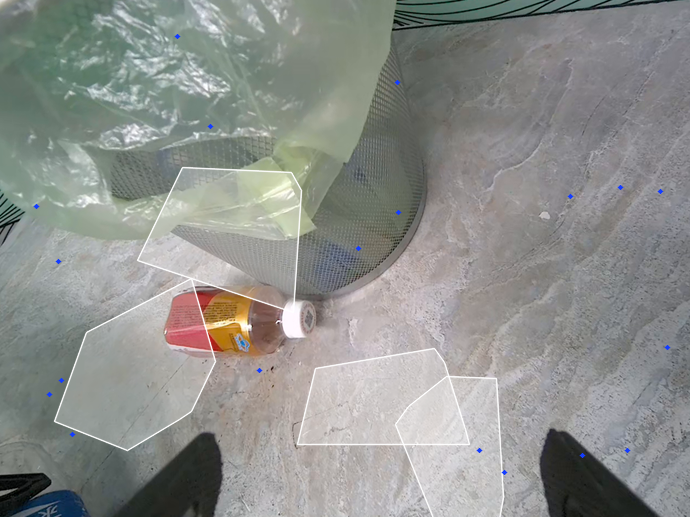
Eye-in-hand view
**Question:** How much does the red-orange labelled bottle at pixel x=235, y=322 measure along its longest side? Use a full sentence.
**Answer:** End to end, the red-orange labelled bottle at pixel x=235, y=322 spans about 13.5 cm.

